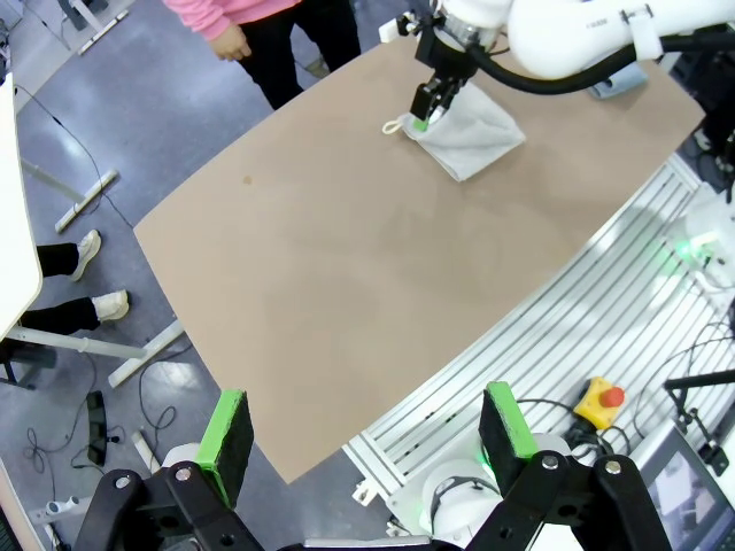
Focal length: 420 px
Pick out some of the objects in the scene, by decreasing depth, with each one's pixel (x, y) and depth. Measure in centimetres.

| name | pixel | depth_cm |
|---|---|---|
| white table | [100, 29] | 230.6 |
| white shoe | [90, 246] | 175.5 |
| white shoe | [114, 305] | 163.7 |
| white shoe | [698, 136] | 153.8 |
| white table | [20, 266] | 82.3 |

